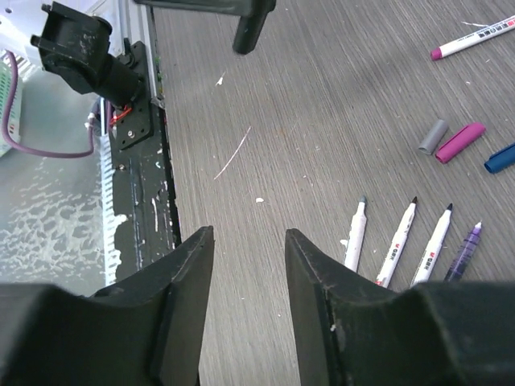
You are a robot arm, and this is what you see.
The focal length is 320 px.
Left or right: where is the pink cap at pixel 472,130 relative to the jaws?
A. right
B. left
A.

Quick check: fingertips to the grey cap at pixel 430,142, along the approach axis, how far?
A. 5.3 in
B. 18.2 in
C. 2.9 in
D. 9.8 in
A.

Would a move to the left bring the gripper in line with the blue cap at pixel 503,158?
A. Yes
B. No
B.

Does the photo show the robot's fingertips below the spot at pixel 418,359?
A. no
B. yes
A.

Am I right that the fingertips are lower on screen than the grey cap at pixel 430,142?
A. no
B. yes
B.

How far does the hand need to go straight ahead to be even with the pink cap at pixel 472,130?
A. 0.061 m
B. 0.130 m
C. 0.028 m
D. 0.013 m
B.

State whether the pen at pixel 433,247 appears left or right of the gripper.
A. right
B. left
A.

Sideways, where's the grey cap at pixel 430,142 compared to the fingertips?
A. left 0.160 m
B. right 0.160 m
B.

